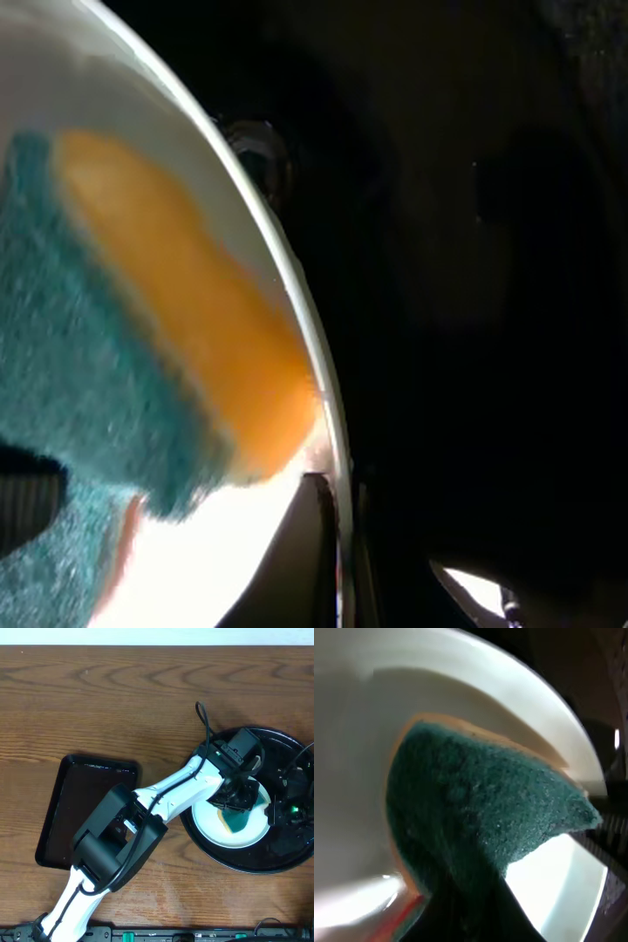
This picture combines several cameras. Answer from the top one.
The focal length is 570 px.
For alignment with the sponge at (123, 384), is a rightward move of the end effector required?
=> nope
how far up or down should you move the gripper, in its own frame, to line up on the sponge at (123, 384)?
=> 29 mm up
